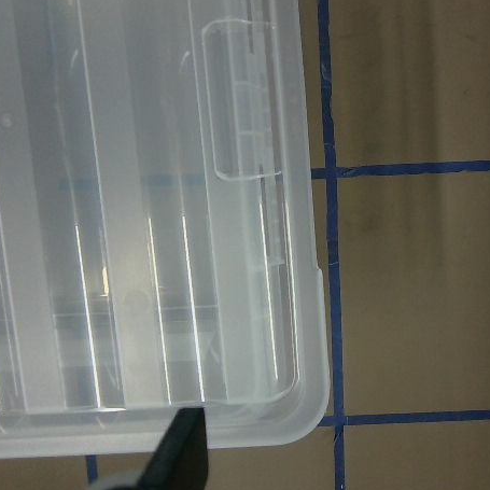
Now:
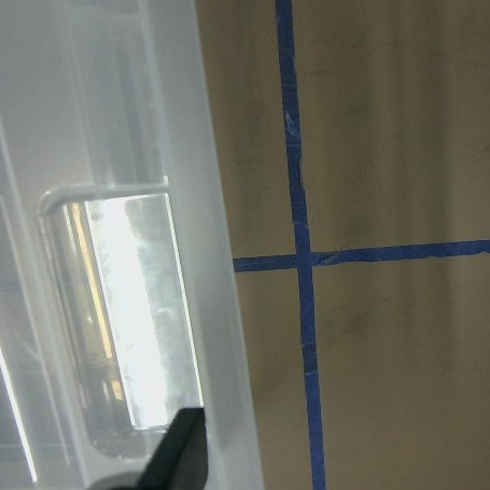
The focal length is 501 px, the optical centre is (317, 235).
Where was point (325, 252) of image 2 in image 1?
[347, 167]
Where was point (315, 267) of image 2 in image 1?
[339, 178]
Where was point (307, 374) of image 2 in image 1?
[331, 264]
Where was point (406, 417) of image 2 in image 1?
[407, 304]
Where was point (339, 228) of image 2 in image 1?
[357, 149]
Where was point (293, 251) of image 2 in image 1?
[323, 165]
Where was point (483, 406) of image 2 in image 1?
[467, 298]
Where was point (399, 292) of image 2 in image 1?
[401, 200]
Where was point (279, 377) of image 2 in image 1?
hidden
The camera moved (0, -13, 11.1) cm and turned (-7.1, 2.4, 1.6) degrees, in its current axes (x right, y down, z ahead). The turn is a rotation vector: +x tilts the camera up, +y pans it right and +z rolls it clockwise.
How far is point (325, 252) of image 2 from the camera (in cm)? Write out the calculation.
In image 1: (347, 167)
Lens distortion: small
Without the rotation = (347, 167) rotated by (7.1, -2.4, -1.6) degrees = (324, 102)
Shift in y = 102 - 252 = -150 px
Pixels from centre = 102 - 235 = -133 px
Depth = (focal length * move down - pixels from centre * move ahead) / shift = (501 * (-13) - (-133) * 11.1) / (-150) = (-6513 - (-1476.3)) / (-150) = -5036.7 / (-150) = 33.6 cm
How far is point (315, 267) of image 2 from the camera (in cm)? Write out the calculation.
In image 1: (339, 178)
Lens distortion: small
Without the rotation = (339, 178) rotated by (7.1, -2.4, -1.6) degrees = (316, 114)
Shift in y = 114 - 267 = -153 px
Pixels from centre = 114 - 235 = -121 px
Depth = (focal length * move down - pixels from centre * move ahead) / shift = (501 * (-13) - (-121) * 11.1) / (-153) = (-6513 - (-1343.1)) / (-153) = -5169.9 / (-153) = 33.8 cm
